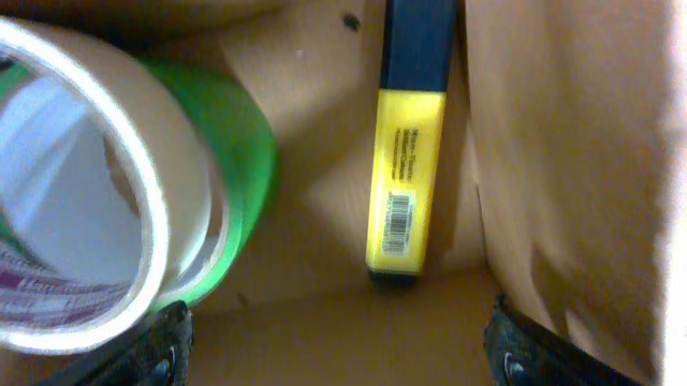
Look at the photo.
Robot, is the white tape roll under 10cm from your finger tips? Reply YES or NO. YES
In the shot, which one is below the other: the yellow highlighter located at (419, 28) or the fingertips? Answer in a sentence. The fingertips appear below the yellow highlighter located at (419, 28) in the shot.
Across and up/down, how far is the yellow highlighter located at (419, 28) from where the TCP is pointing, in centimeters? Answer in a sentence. 3cm right and 7cm up should do it.
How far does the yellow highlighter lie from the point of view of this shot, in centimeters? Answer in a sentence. The camera is 12cm from the yellow highlighter.
